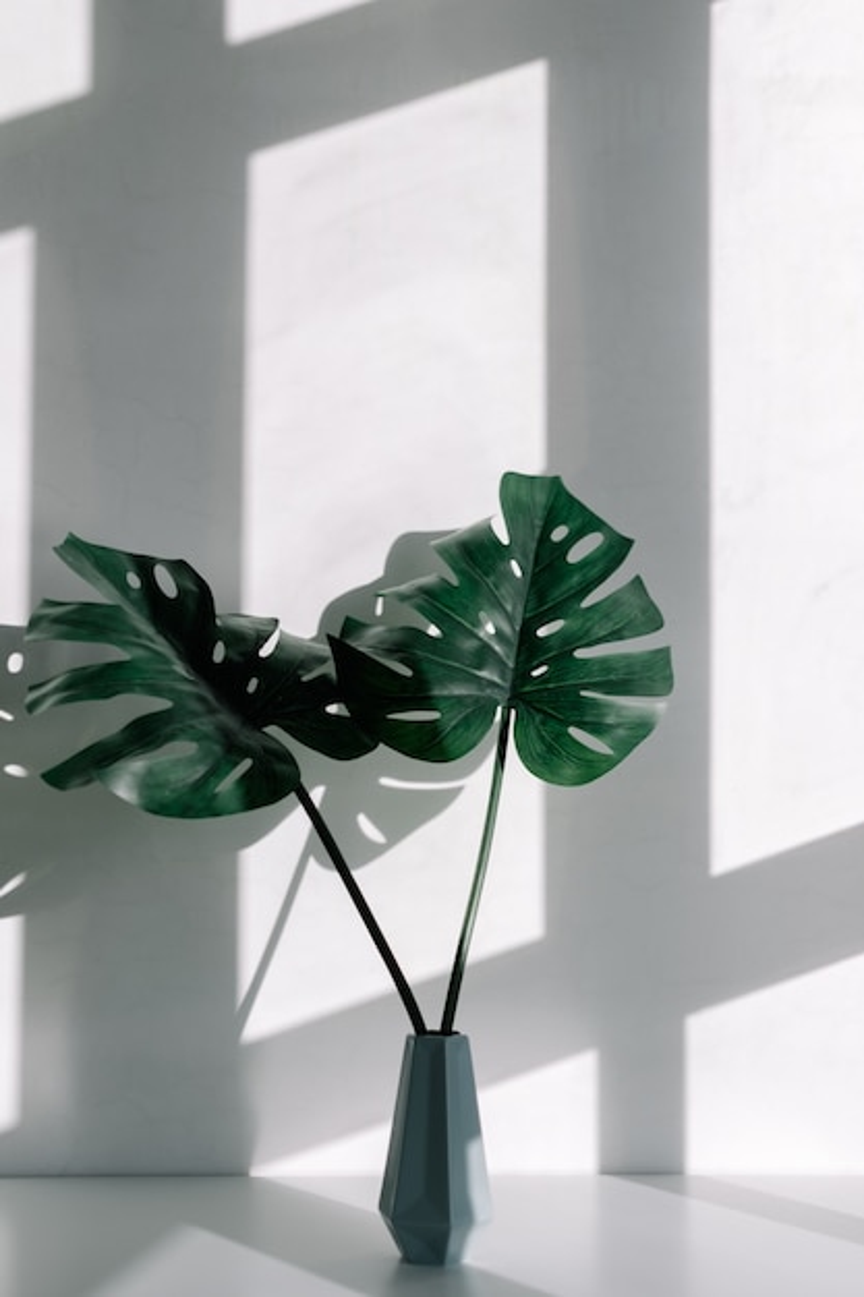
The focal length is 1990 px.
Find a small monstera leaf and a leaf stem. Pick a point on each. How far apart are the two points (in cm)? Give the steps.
Small monstera leaf: at (193, 688), depth ≈ 172.5 cm
Leaf stem: at (479, 877), depth ≈ 175.5 cm
Difference in the image plane ≈ 30.0 cm
Depth difference = 175.5 - 172.5 = 3.0 cm
Distance = sqrt(difference in the image plane^2 + depth difference^2) = sqrt(30.0^2 + 3.0^2) = 30.1 cm
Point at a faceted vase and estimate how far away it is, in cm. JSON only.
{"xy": [436, 1155], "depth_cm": 167.4}
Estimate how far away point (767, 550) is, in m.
1.986
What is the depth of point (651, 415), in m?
1.985
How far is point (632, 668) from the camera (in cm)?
181.0
